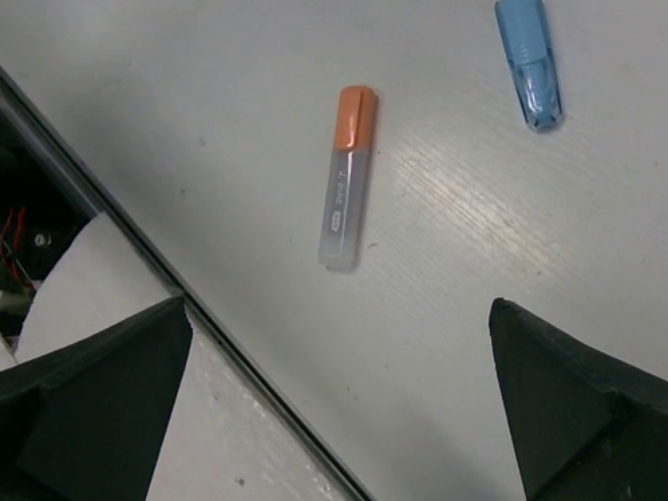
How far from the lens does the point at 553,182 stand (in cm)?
28.5

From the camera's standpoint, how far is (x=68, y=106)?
1.561 ft

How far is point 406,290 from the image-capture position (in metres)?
0.312

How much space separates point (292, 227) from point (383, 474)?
0.537 ft

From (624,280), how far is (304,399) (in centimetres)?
19.6

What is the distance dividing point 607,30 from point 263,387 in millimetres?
299

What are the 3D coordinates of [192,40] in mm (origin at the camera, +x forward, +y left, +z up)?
(424, 114, 168)

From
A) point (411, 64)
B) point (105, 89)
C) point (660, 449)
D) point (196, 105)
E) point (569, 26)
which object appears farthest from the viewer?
point (105, 89)

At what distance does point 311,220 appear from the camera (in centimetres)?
34.8

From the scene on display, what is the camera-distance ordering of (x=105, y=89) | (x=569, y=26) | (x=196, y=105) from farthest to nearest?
(x=105, y=89)
(x=196, y=105)
(x=569, y=26)

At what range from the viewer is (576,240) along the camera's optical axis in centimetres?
27.5

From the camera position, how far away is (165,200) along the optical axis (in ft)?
1.335

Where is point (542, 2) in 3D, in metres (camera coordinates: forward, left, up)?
(0.300, -0.123, 0.146)

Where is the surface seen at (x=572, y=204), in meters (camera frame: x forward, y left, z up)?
(0.279, -0.130, 0.025)

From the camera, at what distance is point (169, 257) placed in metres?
0.396

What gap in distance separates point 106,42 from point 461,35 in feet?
1.053

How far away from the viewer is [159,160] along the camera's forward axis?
0.417m

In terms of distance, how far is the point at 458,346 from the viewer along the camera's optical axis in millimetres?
293

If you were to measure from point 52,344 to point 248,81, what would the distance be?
258mm

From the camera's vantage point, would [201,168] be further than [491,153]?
Yes

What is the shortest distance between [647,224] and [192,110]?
324 millimetres

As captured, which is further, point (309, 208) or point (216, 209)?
point (216, 209)

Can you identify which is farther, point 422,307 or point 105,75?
point 105,75
